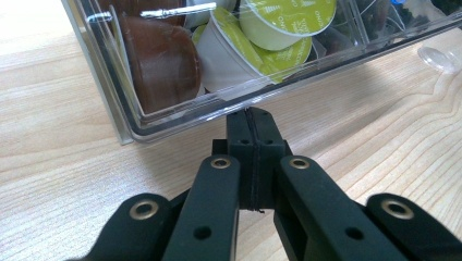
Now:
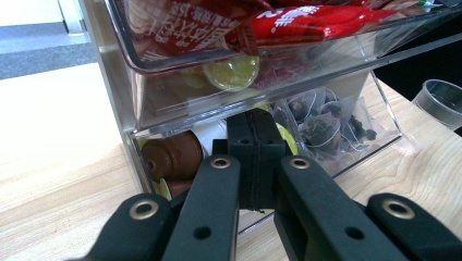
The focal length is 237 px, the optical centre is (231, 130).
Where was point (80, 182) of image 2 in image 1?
[13, 69]
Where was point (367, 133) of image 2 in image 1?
[417, 20]
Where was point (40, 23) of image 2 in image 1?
out of view
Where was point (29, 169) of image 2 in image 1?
out of view
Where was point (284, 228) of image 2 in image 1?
on the gripper
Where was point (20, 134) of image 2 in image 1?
out of view
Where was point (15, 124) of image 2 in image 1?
out of view
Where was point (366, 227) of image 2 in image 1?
on the gripper
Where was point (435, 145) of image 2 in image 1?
out of view
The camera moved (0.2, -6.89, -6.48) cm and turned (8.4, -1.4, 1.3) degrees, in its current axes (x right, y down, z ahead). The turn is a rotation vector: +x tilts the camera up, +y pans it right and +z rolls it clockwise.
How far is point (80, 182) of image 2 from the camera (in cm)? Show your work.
Same point in image 1: (13, 69)
Lens distortion: small
Corrected for the turn = (13, 69) rotated by (-8.4, 1.4, -1.3) degrees = (28, 110)
Shift in y = 110 − 182 = -72 px
Pixels from centre = 110 − 130 = -20 px
Depth = (focal length × move down − pixels from centre × move ahead) / shift = (237 × (-6.89) − (-20) × (-6.48)) / (-72) = (-1632.93 − 129.6) / (-72) = -1762.53 / (-72) = 24.5 cm
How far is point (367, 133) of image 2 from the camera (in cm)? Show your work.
Same point in image 1: (417, 20)
Lens distortion: small
Corrected for the turn = (417, 20) rotated by (-8.4, 1.4, -1.3) degrees = (414, 54)
Shift in y = 54 − 133 = -79 px
Pixels from centre = 54 − 130 = -76 px
Depth = (focal length × move down − pixels from centre × move ahead) / shift = (237 × (-6.89) − (-76) × (-6.48)) / (-79) = (-1632.93 − 492.48) / (-79) = -2125.41 / (-79) = 26.9 cm
